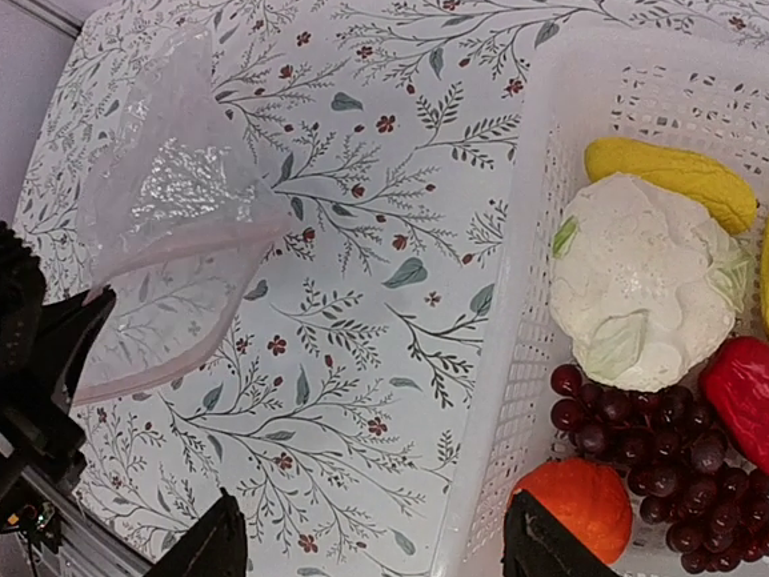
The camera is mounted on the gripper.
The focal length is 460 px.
Horizontal move in the image needed to bring the white basket located at 713,99 to the orange ball: left.
In this shot, the vertical image direction of the white basket located at 713,99 with respect to the orange ball is up.
